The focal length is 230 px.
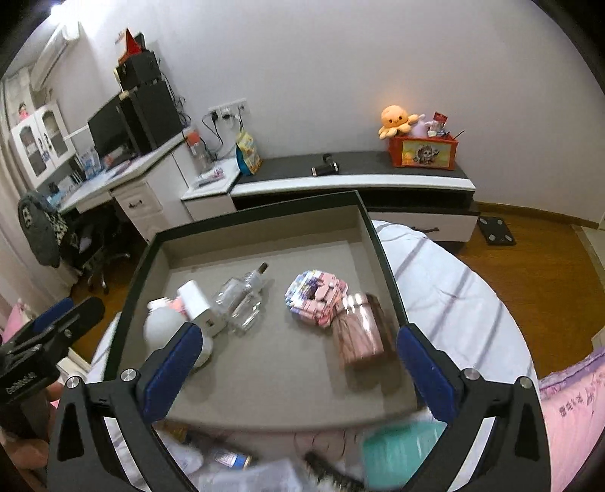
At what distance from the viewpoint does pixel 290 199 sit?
3.427 ft

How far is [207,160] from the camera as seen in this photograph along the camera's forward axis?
48.86 inches

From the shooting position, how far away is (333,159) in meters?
1.122

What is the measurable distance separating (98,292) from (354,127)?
2217 millimetres

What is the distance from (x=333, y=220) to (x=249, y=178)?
98.8 cm

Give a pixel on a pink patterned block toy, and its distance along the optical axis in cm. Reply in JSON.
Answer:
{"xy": [316, 299], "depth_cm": 20.9}

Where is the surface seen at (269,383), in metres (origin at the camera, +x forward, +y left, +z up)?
(0.186, 0.025, -0.110)

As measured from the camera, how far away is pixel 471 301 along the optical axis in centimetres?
19.4

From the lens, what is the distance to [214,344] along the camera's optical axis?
0.220m

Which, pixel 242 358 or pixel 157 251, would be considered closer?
pixel 242 358

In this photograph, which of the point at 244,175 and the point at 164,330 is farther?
the point at 244,175

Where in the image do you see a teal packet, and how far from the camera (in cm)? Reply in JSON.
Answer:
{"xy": [401, 447], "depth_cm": 10.7}

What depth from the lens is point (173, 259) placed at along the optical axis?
0.313 meters

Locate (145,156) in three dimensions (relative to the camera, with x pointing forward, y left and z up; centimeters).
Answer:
(95.2, 80.9, 54.8)

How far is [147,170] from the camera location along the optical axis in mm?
892

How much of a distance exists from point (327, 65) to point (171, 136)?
905 mm

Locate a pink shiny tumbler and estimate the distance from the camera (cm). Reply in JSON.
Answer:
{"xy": [359, 329], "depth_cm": 16.4}

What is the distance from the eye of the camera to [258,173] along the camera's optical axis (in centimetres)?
117.2

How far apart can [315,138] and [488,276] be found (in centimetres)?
119.6

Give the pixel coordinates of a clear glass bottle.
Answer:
(242, 299)

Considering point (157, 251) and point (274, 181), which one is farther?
point (274, 181)
